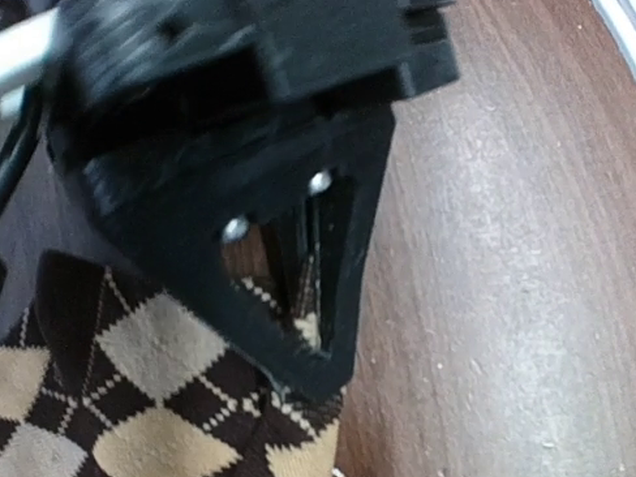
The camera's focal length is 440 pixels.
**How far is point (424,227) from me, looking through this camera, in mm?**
141mm

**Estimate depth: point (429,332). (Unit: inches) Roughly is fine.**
5in

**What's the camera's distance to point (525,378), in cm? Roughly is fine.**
13cm

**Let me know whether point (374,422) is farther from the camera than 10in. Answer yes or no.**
No

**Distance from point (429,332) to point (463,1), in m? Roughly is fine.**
0.13m

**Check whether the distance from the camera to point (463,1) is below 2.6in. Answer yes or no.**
No

